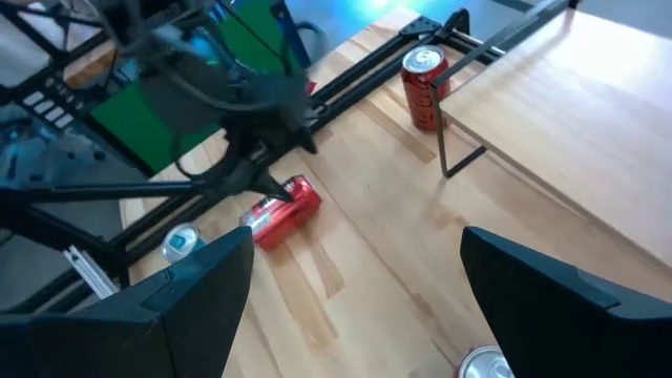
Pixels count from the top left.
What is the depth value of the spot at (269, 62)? 156cm
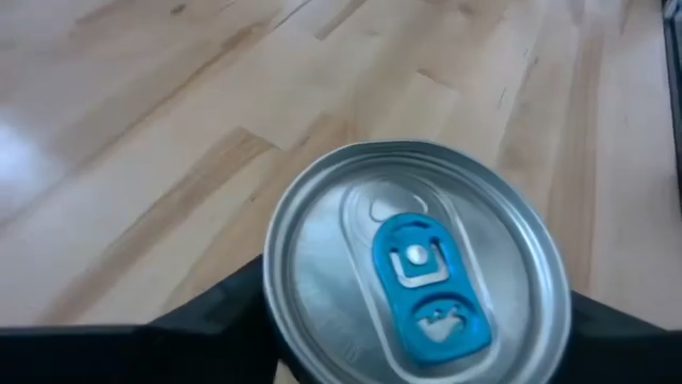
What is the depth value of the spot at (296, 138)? 25cm
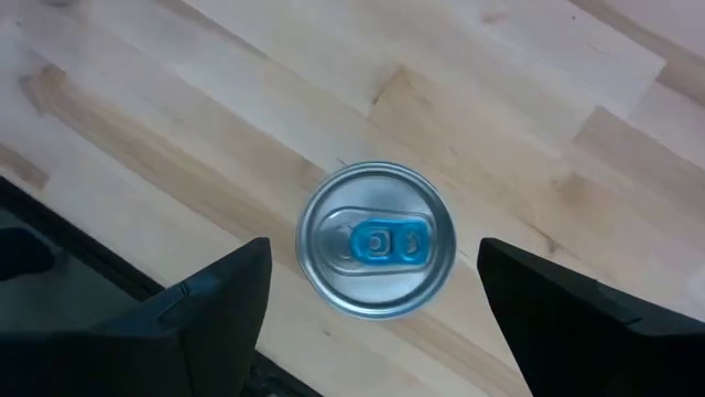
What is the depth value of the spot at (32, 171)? 28cm
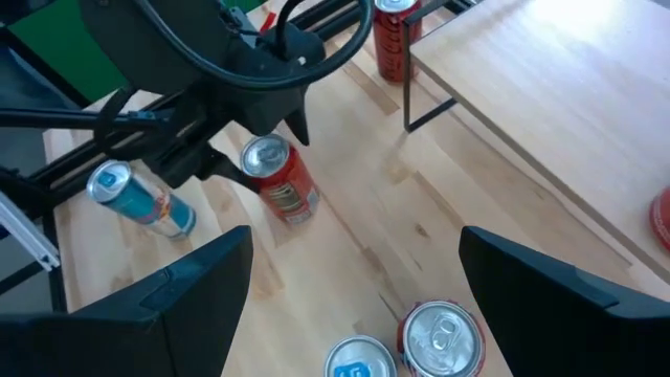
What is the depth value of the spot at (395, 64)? 48cm
